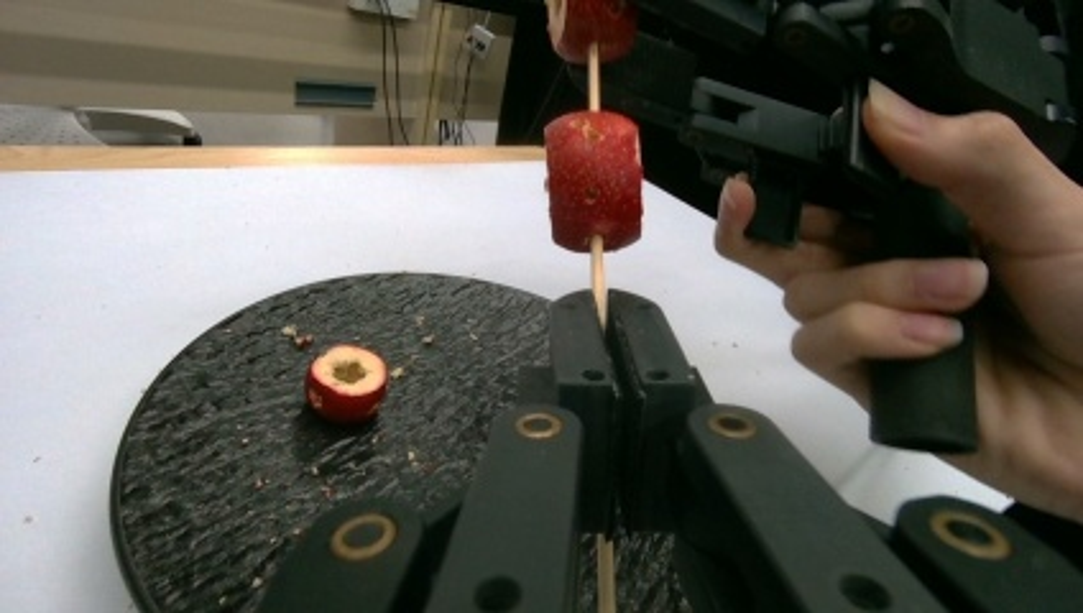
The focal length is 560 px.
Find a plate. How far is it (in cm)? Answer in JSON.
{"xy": [192, 435], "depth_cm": 17.7}
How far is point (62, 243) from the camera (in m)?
0.27
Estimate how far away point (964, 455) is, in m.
0.14
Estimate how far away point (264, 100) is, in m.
1.34
